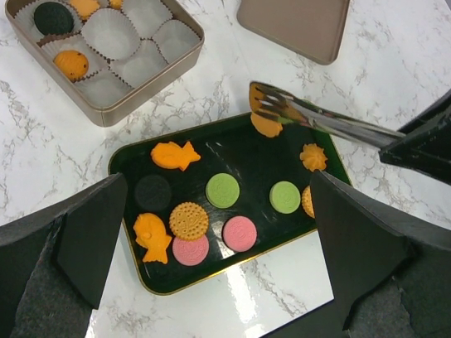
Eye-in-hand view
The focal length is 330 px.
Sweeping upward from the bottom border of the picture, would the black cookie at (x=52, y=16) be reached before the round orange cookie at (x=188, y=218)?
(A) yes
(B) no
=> B
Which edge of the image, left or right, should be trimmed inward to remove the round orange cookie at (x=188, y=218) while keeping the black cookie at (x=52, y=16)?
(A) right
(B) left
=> A
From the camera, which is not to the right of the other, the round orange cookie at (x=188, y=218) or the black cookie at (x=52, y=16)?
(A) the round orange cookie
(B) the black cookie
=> B
